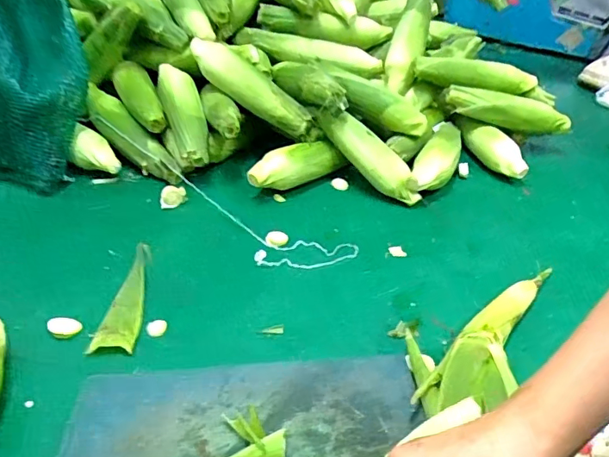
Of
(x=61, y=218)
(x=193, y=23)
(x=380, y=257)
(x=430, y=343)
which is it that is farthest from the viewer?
(x=193, y=23)

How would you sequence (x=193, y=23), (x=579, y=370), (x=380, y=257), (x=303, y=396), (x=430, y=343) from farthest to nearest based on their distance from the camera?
(x=193, y=23)
(x=380, y=257)
(x=430, y=343)
(x=303, y=396)
(x=579, y=370)

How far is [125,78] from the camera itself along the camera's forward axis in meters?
0.839

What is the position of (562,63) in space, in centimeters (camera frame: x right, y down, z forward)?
(72.3, -46.2, 136.0)

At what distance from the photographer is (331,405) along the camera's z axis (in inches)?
18.11

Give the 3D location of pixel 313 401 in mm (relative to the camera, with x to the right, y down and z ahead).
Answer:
(9, 159, 464)

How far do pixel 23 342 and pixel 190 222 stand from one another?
0.809 feet

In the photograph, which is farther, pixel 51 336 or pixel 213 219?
pixel 213 219

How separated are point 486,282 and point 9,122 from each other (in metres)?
0.703

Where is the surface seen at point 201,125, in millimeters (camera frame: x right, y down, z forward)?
(-157, -159, 789)

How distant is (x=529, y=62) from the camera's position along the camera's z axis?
4.472 ft

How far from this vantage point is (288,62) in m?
0.857

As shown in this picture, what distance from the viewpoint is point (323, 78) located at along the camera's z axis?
74.3 cm

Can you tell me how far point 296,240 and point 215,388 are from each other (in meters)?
0.251

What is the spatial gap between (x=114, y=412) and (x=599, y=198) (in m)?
0.743

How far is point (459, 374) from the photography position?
453 mm

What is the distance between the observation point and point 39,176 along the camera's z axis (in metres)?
0.770

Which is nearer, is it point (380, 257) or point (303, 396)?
point (303, 396)

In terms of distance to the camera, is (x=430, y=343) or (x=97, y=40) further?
(x=97, y=40)

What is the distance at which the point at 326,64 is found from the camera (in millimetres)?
847

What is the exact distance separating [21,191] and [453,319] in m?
0.647

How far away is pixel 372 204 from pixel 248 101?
0.829 ft

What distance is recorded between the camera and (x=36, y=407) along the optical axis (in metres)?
0.479
